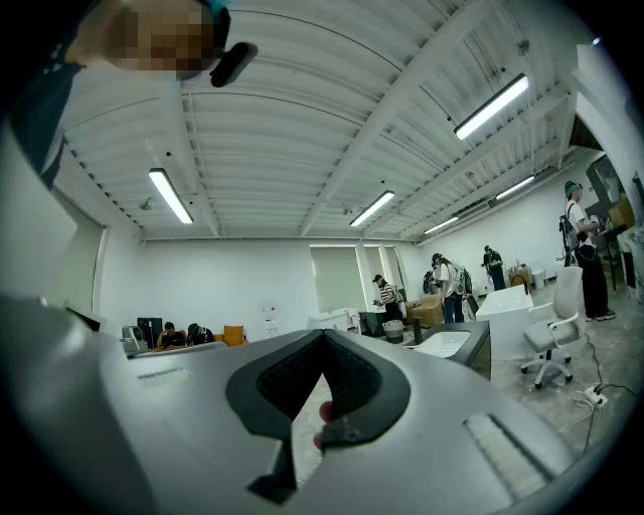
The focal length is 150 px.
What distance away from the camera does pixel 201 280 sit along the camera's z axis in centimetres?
255.2

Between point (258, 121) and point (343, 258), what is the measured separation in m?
3.586

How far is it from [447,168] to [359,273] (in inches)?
129.00

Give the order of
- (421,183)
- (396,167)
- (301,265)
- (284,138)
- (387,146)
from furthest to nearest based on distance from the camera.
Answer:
(301,265) > (421,183) > (396,167) > (387,146) > (284,138)

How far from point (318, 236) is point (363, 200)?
1442mm

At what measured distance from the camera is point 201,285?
8.279 ft

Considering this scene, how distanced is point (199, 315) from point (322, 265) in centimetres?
295.8

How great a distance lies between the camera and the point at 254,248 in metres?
3.197

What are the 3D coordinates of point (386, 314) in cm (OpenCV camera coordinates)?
(143.7, 139.4, 321.6)

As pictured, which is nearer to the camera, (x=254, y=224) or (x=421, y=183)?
(x=421, y=183)

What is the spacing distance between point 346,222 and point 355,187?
4.327 feet

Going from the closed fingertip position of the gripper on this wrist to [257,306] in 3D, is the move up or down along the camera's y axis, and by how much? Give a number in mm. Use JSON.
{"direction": "down", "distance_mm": 1011}

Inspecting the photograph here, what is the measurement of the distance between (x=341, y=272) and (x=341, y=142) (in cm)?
308.0

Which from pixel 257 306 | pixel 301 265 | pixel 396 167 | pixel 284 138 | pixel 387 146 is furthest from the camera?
pixel 301 265

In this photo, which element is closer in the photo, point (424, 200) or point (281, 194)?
point (281, 194)

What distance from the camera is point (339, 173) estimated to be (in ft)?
6.100

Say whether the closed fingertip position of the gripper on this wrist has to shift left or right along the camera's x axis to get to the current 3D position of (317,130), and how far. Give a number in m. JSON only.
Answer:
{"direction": "left", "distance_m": 0.071}

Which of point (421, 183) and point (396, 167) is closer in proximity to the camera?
point (396, 167)

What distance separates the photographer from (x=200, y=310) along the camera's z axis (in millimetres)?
2376

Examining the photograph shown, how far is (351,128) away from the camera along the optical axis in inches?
53.68

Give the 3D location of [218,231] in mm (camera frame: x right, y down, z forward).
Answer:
(-2189, -462, 2737)

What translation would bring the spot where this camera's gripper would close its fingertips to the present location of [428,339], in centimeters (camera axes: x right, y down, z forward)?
(75.7, 56.8, 77.9)

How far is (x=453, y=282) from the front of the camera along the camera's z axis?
1821mm

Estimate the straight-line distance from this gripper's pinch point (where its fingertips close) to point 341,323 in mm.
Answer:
3187

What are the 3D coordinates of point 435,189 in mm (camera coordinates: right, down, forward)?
(2036, -1192, 2300)

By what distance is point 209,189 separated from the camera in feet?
5.817

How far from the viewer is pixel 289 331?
2924 millimetres
